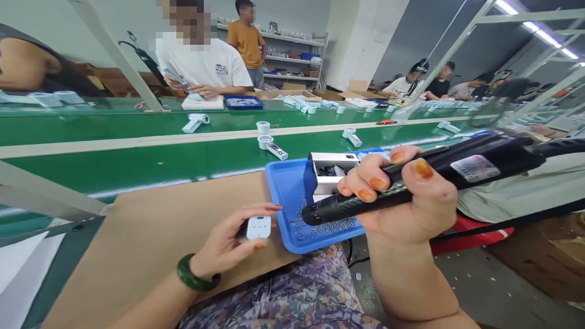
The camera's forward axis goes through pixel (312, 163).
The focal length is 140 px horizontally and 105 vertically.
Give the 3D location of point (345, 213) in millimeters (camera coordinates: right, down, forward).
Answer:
(34, 68, 149)

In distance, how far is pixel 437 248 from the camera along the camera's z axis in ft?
3.333

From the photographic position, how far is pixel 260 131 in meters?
0.674

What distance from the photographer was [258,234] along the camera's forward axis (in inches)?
7.65

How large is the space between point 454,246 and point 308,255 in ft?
4.202

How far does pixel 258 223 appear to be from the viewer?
0.665 ft

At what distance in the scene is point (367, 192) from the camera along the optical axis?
0.121 metres

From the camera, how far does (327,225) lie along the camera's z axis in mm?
356

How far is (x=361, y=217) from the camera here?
159 millimetres

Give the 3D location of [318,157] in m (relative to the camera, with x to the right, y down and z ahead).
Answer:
(0.015, -0.023, 0.351)

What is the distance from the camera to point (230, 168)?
139.3 centimetres

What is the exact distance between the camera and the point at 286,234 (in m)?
0.301

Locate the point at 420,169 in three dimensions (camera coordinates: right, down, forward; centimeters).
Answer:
(6.9, 0.5, 9.3)
